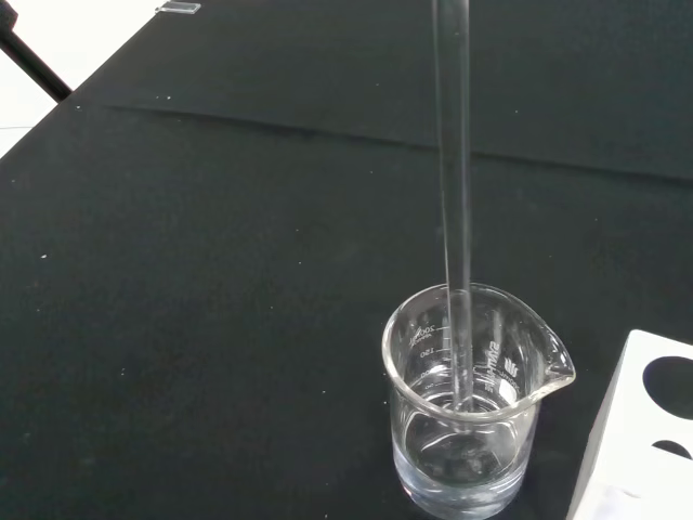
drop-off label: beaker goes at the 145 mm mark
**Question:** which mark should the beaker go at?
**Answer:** the 145 mm mark

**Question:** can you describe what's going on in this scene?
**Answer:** a clear glass beaker with measurement markings sits on a dark surface, with a long transparent rod or tube reaching down into it. part of a white object with round holes shows at the lower right. the top left corner is bright white with a bit of something black.

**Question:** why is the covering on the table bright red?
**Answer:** it isn't, it's black

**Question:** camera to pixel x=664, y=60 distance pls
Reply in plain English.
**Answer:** It's 58.1 cm away.

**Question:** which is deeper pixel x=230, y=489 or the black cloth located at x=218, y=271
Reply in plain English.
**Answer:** Farther: the black cloth located at x=218, y=271

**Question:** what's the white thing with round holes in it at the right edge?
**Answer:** looks like a rack or holder

